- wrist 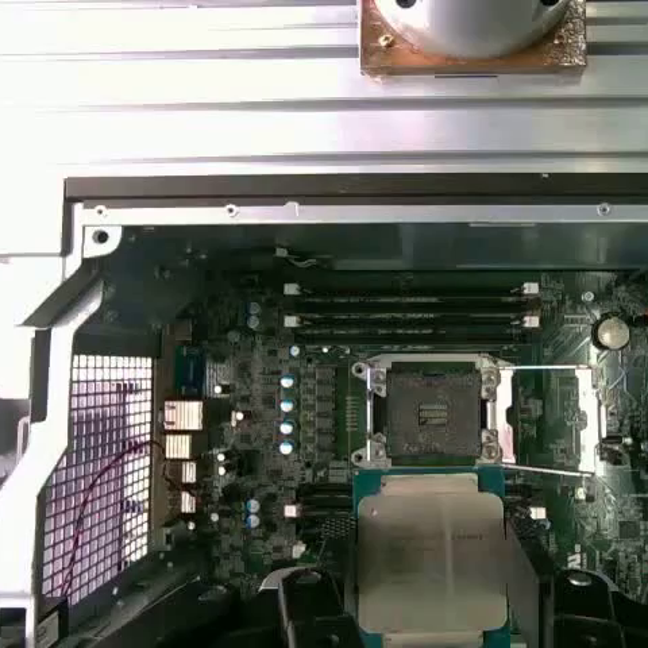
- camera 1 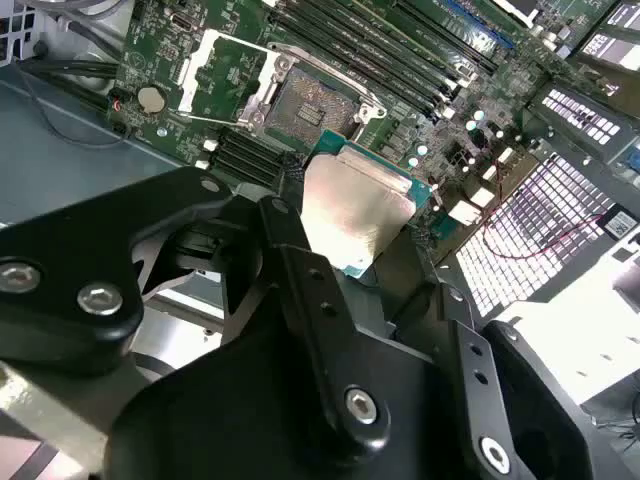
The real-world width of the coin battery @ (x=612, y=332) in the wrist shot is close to 0.024 meters.
